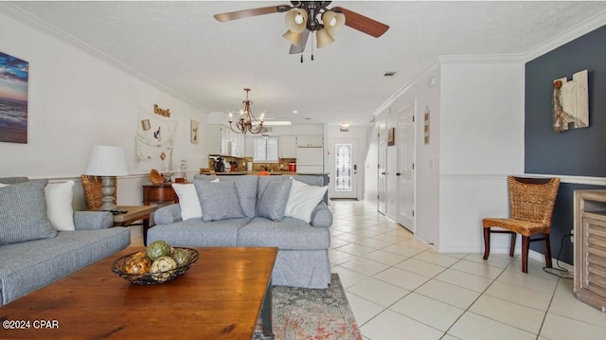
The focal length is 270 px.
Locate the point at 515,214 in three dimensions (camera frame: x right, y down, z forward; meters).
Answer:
(2.42, 0.51, 3.08)

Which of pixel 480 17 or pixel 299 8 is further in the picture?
pixel 480 17

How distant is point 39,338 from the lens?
84 centimetres

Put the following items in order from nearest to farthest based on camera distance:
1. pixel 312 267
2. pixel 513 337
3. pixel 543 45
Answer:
pixel 513 337, pixel 312 267, pixel 543 45

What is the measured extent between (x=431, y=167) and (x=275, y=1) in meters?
2.73

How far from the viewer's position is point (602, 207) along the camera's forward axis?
214 centimetres

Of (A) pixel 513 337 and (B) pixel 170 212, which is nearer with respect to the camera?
(A) pixel 513 337

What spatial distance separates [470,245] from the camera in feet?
11.0

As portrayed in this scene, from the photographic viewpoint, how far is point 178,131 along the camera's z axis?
511 cm

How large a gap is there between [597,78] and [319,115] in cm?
501

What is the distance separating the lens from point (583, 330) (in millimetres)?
1740

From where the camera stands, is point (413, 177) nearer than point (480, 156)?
No

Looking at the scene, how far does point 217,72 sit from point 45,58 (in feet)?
5.78

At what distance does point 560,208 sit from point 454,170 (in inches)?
41.6

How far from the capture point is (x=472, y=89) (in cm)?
331

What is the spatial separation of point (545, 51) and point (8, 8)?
5.12 m

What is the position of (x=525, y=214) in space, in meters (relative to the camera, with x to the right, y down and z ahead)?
(2.45, 0.49, 2.98)

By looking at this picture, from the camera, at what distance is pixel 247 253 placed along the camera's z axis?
1.70 m

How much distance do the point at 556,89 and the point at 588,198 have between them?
1.40 meters

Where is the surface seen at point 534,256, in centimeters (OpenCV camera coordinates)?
(267, 99, 312)

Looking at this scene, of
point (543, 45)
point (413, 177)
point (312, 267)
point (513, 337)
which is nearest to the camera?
point (513, 337)

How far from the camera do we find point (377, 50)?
3.04m

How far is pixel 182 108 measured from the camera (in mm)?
5242
